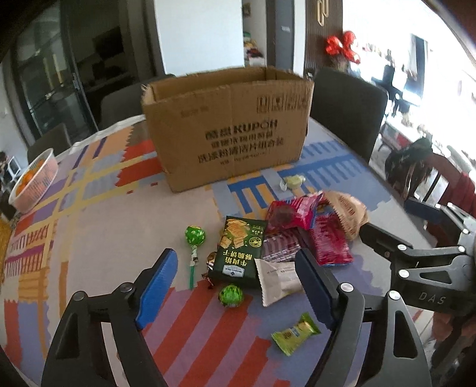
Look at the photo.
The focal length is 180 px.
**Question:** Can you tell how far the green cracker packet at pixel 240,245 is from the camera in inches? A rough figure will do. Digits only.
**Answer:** 8

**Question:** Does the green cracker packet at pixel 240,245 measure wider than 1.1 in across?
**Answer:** yes

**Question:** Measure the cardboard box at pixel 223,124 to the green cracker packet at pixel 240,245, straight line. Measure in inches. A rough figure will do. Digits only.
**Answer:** 6

